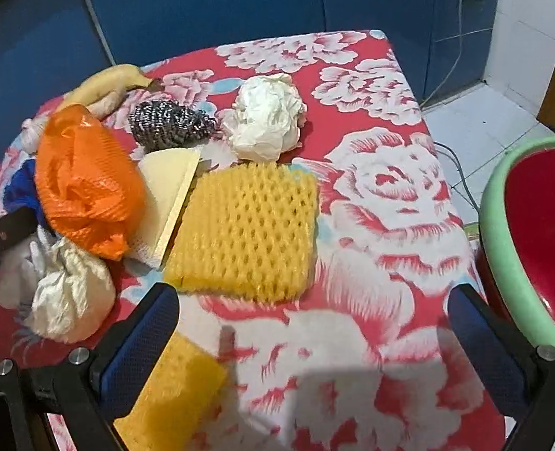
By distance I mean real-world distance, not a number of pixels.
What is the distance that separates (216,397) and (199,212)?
3.95 inches

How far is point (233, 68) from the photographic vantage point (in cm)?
32.1

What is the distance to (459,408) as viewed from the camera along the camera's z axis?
0.112 m

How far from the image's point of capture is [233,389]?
0.465 feet

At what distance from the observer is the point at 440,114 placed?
3.228ft

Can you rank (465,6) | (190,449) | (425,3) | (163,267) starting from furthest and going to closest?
1. (465,6)
2. (425,3)
3. (163,267)
4. (190,449)

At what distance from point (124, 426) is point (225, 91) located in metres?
0.289

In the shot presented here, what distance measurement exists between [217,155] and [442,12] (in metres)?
0.915

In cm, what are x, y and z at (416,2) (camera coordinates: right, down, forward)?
(36.6, -60.5, 65.3)

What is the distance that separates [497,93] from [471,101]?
165mm

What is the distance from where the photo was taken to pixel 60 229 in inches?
5.78

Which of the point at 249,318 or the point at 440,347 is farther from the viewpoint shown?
the point at 249,318

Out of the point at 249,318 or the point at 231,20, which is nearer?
the point at 249,318

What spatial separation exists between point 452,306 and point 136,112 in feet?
0.823

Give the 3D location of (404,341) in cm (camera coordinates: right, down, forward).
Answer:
(5.9, 5.7, 13.8)

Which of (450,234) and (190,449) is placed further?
(450,234)

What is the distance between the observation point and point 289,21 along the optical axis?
586 millimetres

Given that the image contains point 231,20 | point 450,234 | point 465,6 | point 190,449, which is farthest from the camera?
point 465,6

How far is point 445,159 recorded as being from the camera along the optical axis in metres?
0.872

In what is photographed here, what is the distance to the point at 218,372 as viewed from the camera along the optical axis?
0.136 meters

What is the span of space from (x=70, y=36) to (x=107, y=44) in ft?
0.260

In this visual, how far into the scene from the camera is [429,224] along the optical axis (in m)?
0.169

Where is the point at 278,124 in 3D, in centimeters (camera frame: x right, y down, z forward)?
(0.0, -6.4, 19.8)
